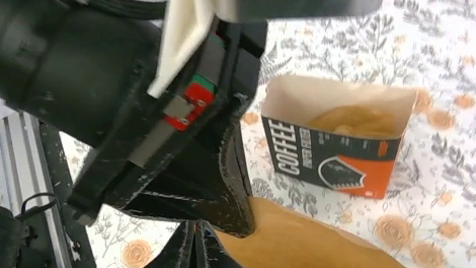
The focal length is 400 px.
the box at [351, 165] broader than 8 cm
Yes
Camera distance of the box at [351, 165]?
40.5 cm
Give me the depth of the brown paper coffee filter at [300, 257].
20.5 cm
